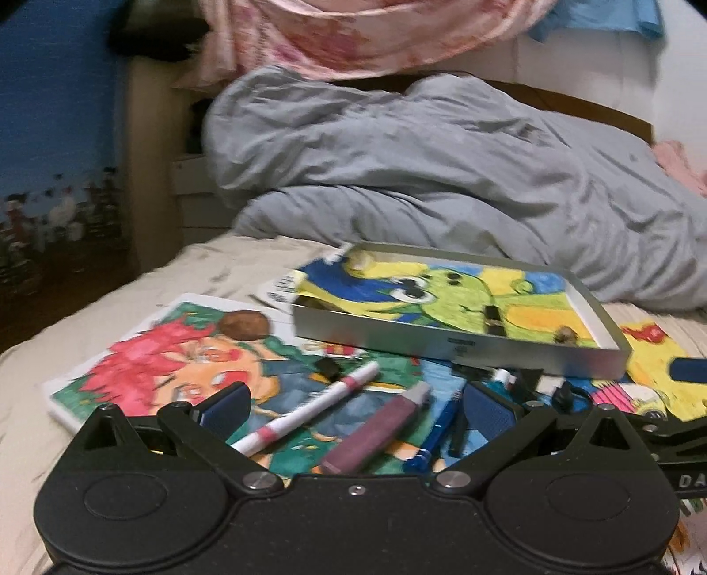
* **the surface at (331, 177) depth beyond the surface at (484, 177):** 5 inches
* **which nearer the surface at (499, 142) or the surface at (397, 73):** the surface at (499, 142)
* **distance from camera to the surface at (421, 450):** 8 inches
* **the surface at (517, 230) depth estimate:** 19 inches
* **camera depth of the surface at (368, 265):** 20 inches
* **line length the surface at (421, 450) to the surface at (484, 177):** 18 inches
